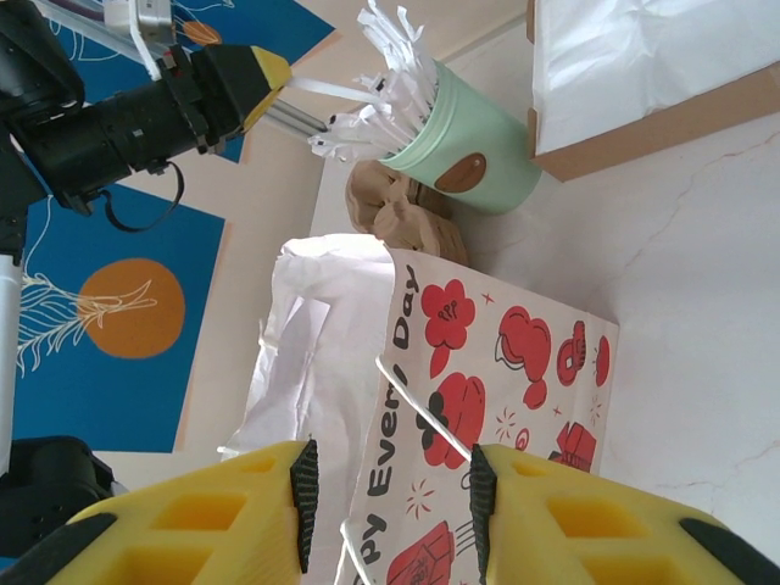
what's the in-plane offset to the cardboard box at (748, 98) from the tool tip's line
Use a full sentence.
Answer:
Getting the TCP in line with the cardboard box takes 9.9in to the right and 1.7in up.
From where this photo was taken, how far away is the cardboard box? Use a full sentence.
Answer:
The range from the camera to the cardboard box is 13.3in.
